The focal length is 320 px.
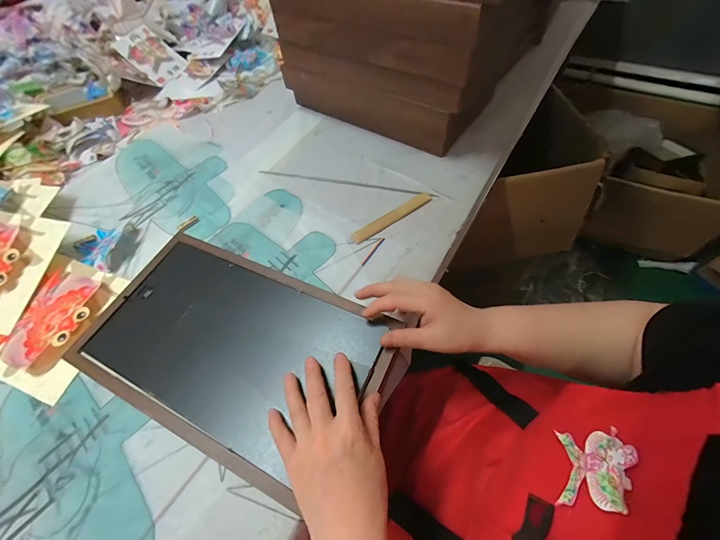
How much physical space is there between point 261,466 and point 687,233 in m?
1.377

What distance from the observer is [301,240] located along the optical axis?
480mm

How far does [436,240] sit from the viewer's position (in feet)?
1.515

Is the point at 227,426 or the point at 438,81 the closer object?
the point at 227,426

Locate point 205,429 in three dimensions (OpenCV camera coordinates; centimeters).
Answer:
(-15.4, 15.9, 31.5)

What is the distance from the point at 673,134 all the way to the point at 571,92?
0.399m

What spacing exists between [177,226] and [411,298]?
412 mm

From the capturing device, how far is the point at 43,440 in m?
0.367

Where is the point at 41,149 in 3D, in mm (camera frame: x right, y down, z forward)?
(-633, -240, 631)

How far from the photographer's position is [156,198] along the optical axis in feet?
1.853

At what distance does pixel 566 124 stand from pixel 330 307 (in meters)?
0.677

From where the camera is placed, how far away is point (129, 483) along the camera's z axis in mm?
336

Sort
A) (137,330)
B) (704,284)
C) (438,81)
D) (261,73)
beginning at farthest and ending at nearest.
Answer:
(704,284)
(261,73)
(438,81)
(137,330)

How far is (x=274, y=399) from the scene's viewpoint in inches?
12.74

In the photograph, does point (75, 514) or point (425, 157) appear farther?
point (425, 157)

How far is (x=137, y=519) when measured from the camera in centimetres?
32.0

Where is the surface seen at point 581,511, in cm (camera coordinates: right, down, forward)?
(13.9, 15.1, 19.8)

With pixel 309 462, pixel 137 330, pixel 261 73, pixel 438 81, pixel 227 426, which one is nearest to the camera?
pixel 309 462

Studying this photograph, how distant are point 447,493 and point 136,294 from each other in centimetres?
45.0

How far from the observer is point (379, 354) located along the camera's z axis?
0.334 meters

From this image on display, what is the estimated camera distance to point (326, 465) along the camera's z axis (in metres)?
0.243

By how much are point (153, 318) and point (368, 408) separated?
28.5cm

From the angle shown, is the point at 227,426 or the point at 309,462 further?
the point at 227,426
